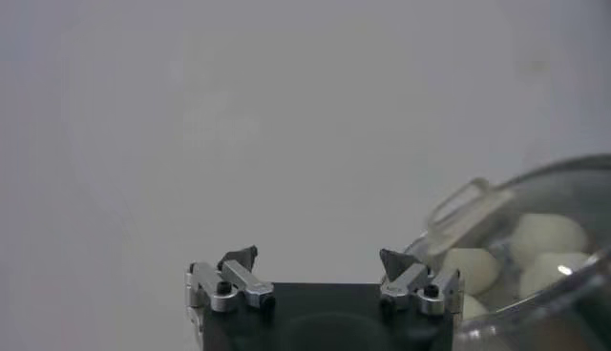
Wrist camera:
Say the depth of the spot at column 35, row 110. Depth: 681 mm.
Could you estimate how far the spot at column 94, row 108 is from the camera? It's 688 mm away.
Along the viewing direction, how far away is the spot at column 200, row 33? Around 704 mm.
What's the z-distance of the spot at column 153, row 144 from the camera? Approximately 691 mm.
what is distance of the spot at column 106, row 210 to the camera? 676 mm or so.
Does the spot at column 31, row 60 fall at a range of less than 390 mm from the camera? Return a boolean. False
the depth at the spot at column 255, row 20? Estimated at 716 mm.
